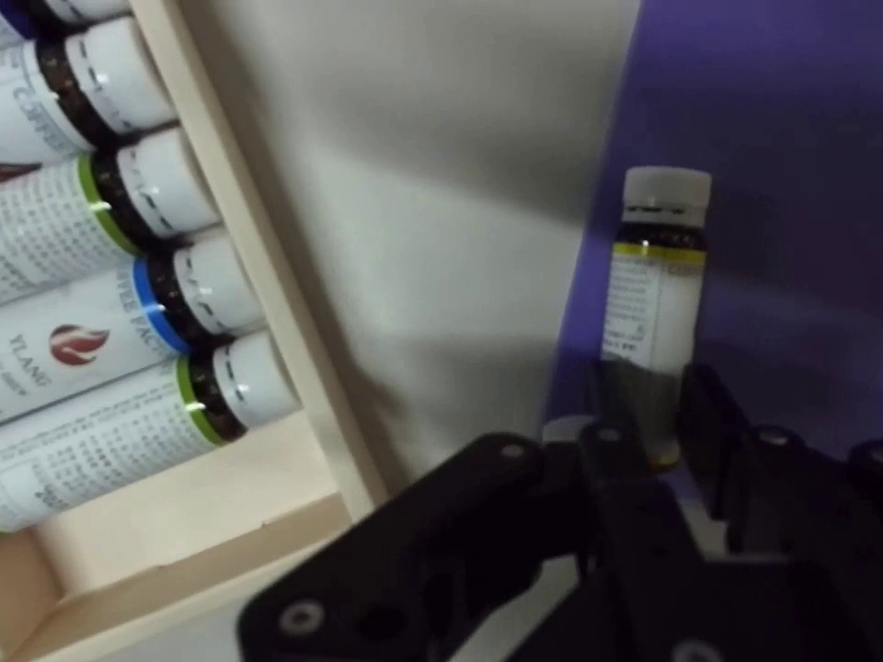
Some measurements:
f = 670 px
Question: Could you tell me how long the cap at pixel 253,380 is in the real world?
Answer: roughly 2.1 centimeters

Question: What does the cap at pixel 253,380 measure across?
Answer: roughly 1.4 centimeters

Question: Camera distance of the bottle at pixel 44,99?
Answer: roughly 13.7 centimeters

